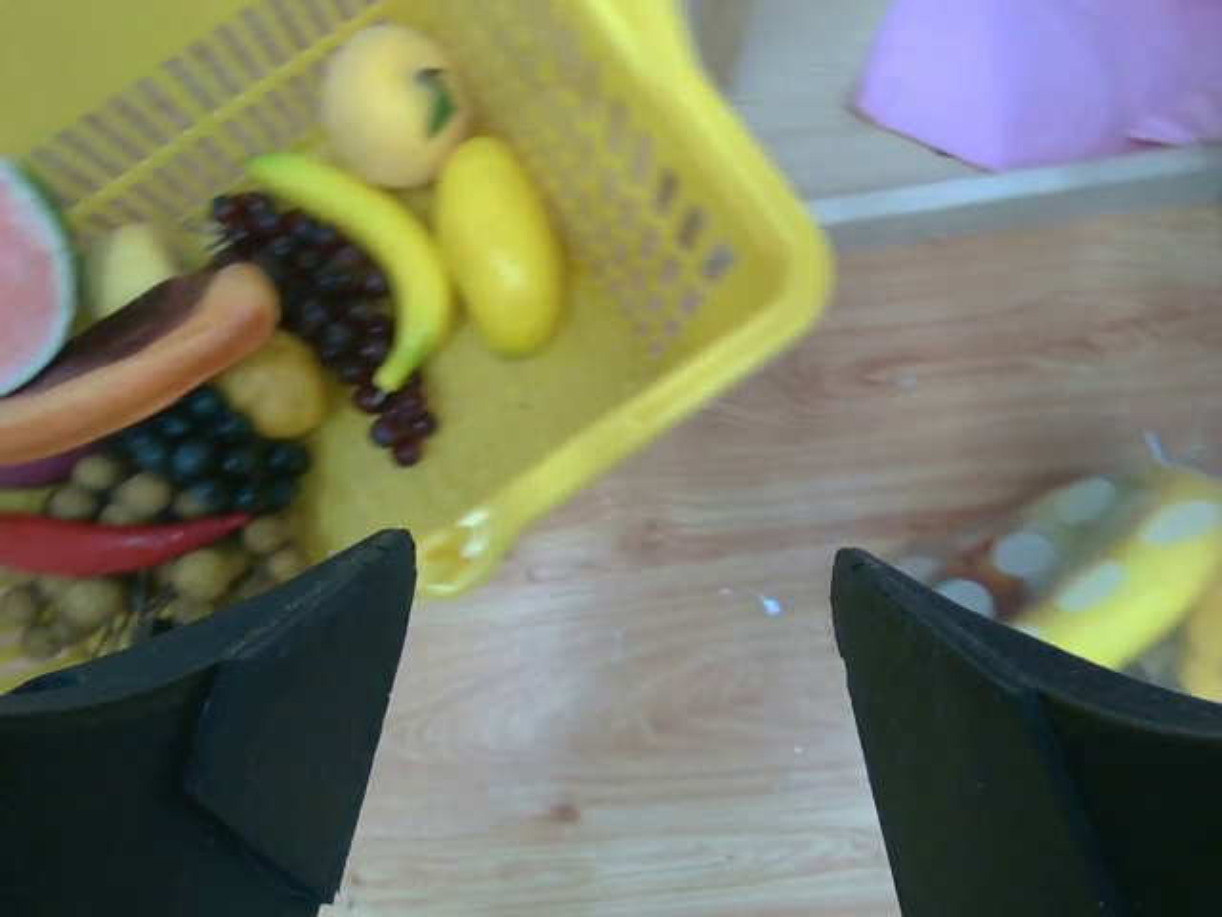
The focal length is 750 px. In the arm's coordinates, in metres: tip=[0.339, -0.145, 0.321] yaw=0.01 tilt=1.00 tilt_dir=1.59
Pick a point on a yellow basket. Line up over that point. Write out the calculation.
Yellow basket: pixel (745, 249)
Where the gripper would land: (632, 558)
Gap right in the picture ≈ 0.036 m
Gap up in the picture ≈ 0.098 m
Picture right, in the arm's axes = (cos(yaw), sin(yaw)) = (cos(0.01), sin(0.01)) = (1.000, 0.010)
Picture up, in the arm's axes = (-sin(yaw), cos(yaw)) = (-0.010, 1.000)
Move = gap right × picture right + gap up × picture up = 0.036 × (1.000, 0.010) + 0.098 × (-0.010, 1.000) = (0.035, 0.098) m
New position = tip + move = (0.339, -0.145) + (0.035, 0.098) = (0.374, -0.047) m
Distance to move = √(0.035² + 0.098²) = 0.104 m
Already lined up (within 0.02 m)? 0.104 ≥ 0.02, so no
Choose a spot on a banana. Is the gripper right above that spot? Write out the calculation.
Banana: pixel (373, 230)
Where the gripper would land: (632, 558)
Gap right in the picture ≈ -0.150 m
Gap up in the picture ≈ 0.181 m
Picture right, in the arm's axes = (cos(yaw), sin(yaw)) = (cos(0.01), sin(0.01)) = (1.000, 0.010)
Picture up, in the arm's axes = (-sin(yaw), cos(yaw)) = (-0.010, 1.000)
Move = gap right × picture right + gap up × picture up = -0.150 × (1.000, 0.010) + 0.181 × (-0.010, 1.000) = (-0.152, 0.179) m
New position = tip + move = (0.339, -0.145) + (-0.152, 0.179) = (0.187, 0.034) m
Distance to move = √((-0.152)² + 0.179²) = 0.235 m
Lined up (within 0.02 m)? 0.235 ≥ 0.02, so no
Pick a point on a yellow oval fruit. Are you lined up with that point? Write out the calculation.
Yellow oval fruit: pixel (501, 239)
Where the gripper would land: (632, 558)
Gap right in the picture ≈ -0.073 m
Gap up in the picture ≈ 0.167 m
Picture right, in the arm's axes = (cos(yaw), sin(yaw)) = (cos(0.01), sin(0.01)) = (1.000, 0.010)
Picture up, in the arm's axes = (-sin(yaw), cos(yaw)) = (-0.010, 1.000)
Move = gap right × picture right + gap up × picture up = -0.073 × (1.000, 0.010) + 0.167 × (-0.010, 1.000) = (-0.075, 0.166) m
New position = tip + move = (0.339, -0.145) + (-0.075, 0.166) = (0.264, 0.021) m
Distance to move = √((-0.075)² + 0.166²) = 0.182 m
Lined up (within 0.02 m)? 0.182 ≥ 0.02, so no
